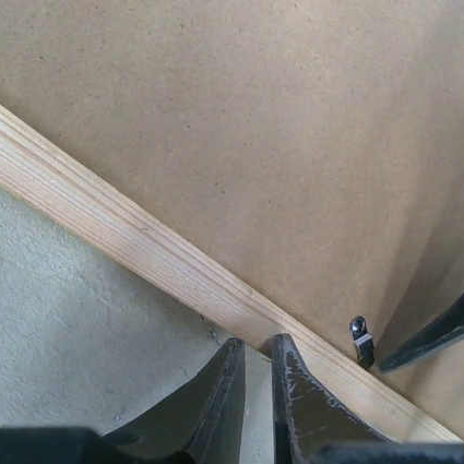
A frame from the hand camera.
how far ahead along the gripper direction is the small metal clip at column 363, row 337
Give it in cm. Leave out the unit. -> 2.0
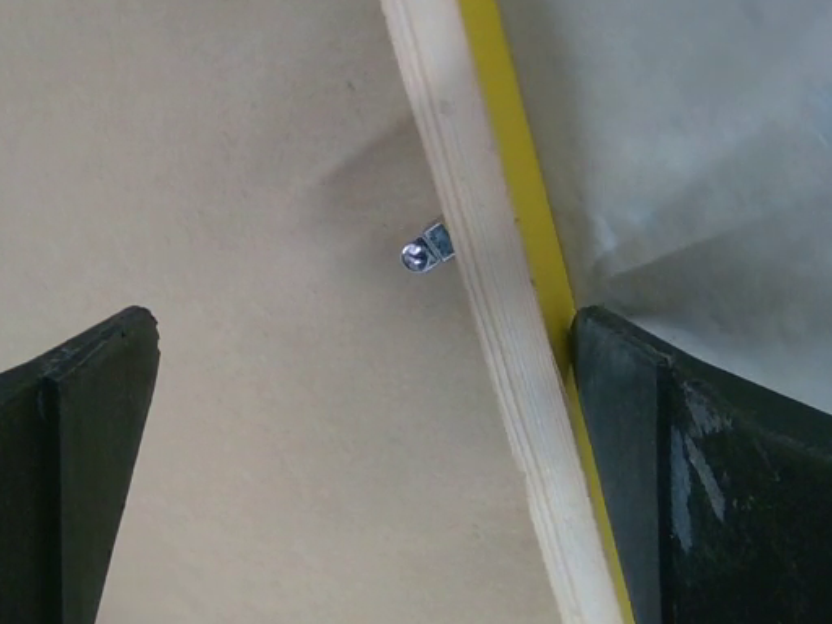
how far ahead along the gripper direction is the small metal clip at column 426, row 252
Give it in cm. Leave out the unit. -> 2.1
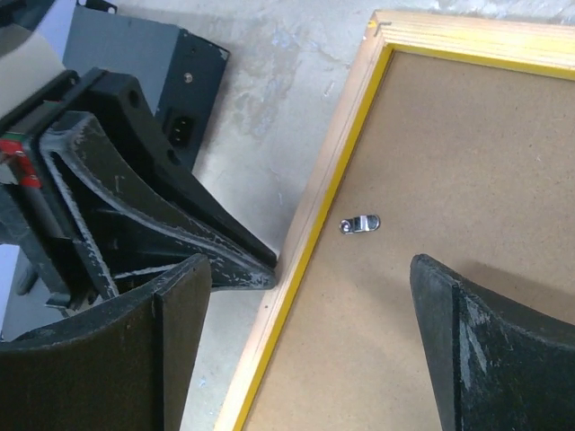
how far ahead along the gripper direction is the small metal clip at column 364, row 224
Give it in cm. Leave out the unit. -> 4.3
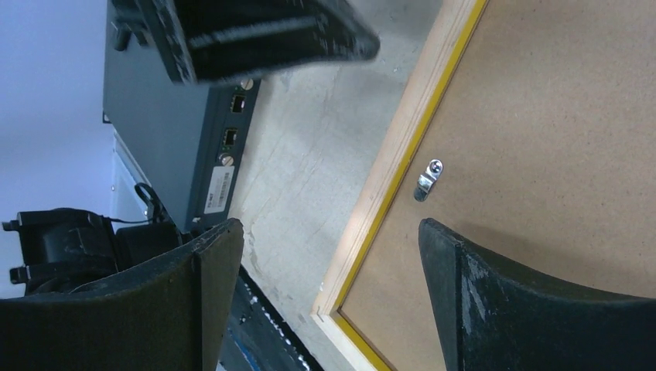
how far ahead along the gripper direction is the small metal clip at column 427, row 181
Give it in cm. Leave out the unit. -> 2.8
